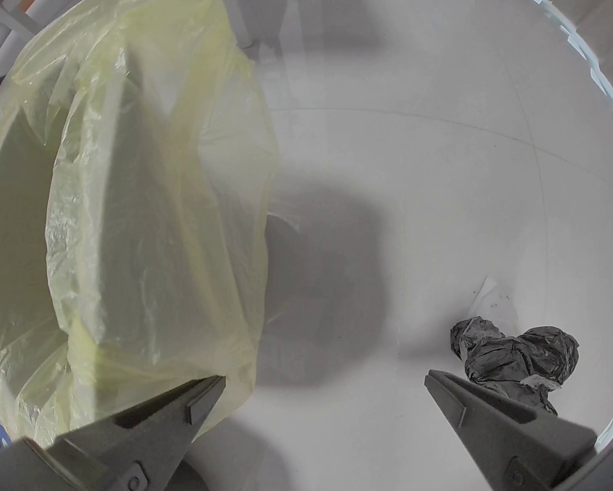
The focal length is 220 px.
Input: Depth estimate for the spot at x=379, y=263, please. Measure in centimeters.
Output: 26.5 centimeters.
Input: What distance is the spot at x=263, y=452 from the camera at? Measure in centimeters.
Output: 25.2 centimeters.
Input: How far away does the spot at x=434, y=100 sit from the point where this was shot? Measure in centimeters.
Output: 28.0 centimeters.
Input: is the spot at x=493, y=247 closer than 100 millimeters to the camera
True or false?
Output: False.
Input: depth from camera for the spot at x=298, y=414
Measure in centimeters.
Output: 25.4 centimeters.
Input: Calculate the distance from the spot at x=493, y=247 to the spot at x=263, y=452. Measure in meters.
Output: 0.470 meters.
